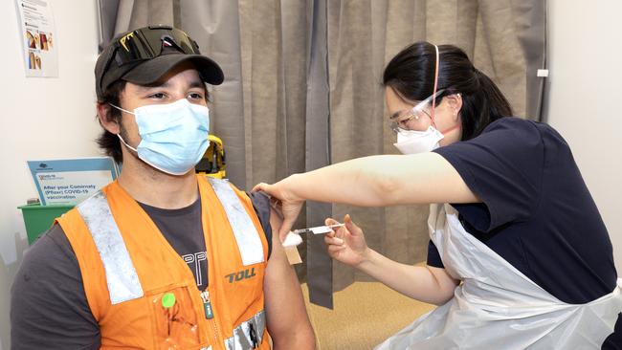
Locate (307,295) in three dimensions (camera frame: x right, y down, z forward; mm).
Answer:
(-20, 713, 2537)

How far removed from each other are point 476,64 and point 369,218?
3.43 ft

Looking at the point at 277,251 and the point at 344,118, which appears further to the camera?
the point at 344,118

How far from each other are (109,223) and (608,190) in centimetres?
199

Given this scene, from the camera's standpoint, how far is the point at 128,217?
1.06 m

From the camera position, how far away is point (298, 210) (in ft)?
4.05

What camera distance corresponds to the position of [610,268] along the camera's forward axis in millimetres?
1113

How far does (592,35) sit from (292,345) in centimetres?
184

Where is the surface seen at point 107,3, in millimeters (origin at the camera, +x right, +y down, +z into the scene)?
(-903, -763, 1914)

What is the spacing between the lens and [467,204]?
101cm

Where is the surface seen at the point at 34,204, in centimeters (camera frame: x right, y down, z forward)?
(-87, 9, 137)

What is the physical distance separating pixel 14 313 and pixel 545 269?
4.00 ft

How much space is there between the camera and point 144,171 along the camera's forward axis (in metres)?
1.13

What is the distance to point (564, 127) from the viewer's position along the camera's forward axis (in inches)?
85.7

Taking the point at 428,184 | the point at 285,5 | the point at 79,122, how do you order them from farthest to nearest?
the point at 285,5 → the point at 79,122 → the point at 428,184

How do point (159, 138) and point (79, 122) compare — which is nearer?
point (159, 138)

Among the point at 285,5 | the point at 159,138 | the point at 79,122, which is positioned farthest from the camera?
the point at 285,5

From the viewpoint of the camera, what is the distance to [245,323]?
3.67 ft

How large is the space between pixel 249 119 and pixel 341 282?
1.01 meters

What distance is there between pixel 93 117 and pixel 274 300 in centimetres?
122

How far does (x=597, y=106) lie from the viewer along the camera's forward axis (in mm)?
1913

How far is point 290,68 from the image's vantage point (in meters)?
2.25

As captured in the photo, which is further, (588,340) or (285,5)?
(285,5)
